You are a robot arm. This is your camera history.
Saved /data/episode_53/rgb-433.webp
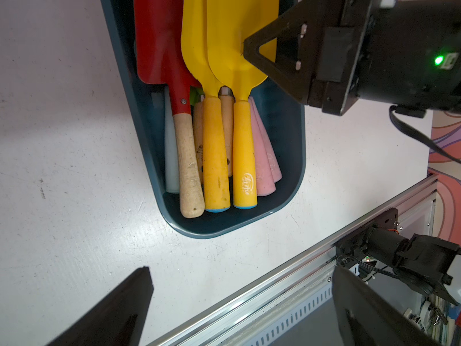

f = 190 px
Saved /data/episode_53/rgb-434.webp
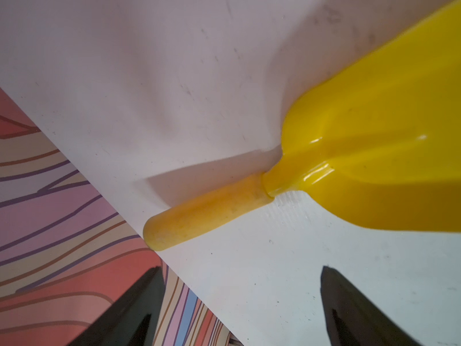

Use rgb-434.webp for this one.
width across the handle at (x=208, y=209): 0.022 m
